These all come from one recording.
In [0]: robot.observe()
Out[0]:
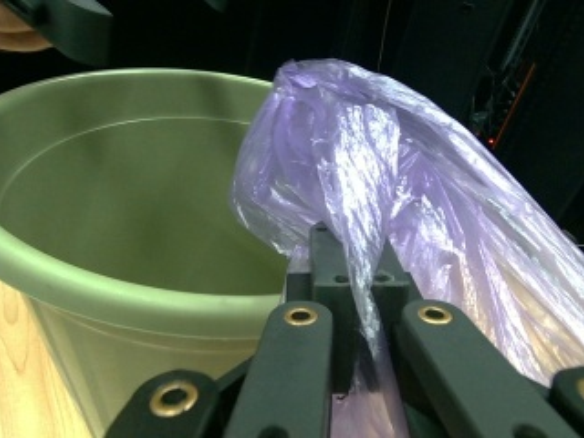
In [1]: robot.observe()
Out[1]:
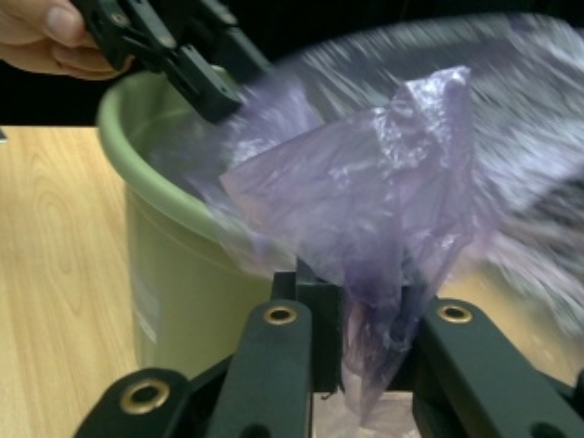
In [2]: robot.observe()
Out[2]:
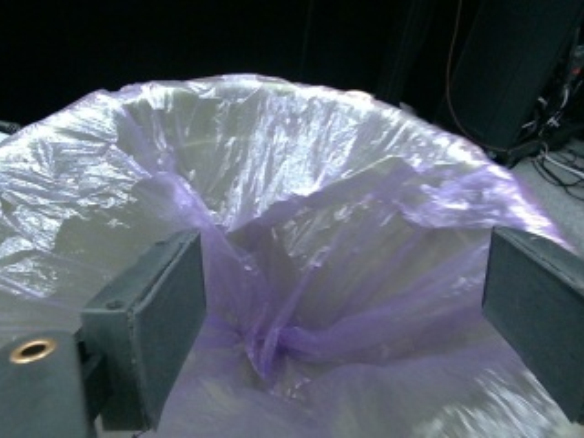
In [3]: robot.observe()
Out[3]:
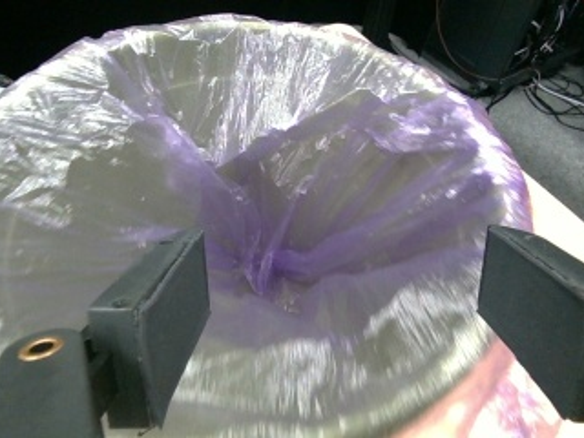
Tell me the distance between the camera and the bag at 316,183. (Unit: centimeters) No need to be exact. Depth: 24 cm.
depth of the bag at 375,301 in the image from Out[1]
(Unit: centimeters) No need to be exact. It's roughly 7 cm from the lens.
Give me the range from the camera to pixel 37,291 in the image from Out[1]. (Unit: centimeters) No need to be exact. The camera is 33 cm from pixel 37,291 in the image from Out[1].
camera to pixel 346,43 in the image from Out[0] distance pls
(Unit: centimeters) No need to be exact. About 149 cm from the camera.
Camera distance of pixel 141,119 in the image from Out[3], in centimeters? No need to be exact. 19 cm, roughly.
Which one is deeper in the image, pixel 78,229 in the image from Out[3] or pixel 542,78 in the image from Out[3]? Pixel 542,78 in the image from Out[3] lies farther out.
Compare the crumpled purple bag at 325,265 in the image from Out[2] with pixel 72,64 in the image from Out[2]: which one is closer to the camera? Going with the crumpled purple bag at 325,265 in the image from Out[2].
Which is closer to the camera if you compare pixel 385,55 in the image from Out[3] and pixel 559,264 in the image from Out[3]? Looks like pixel 559,264 in the image from Out[3].
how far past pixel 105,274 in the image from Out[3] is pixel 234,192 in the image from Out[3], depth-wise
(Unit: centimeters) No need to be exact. Close to 7 cm.
